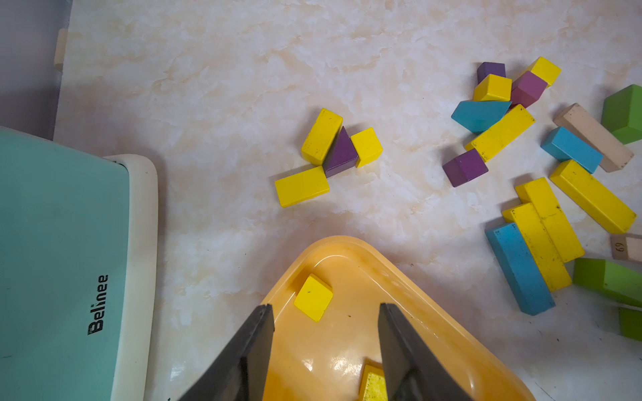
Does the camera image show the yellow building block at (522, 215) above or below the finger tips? Above.
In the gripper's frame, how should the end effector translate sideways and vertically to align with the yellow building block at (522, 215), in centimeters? right 23.3; down 5.3
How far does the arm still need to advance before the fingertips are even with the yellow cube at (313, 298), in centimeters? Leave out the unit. 9.0
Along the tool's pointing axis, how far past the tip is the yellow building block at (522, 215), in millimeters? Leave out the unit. 160
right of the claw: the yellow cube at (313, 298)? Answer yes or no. No.
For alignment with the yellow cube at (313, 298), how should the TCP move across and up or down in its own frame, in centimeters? left 1.0; down 9.9
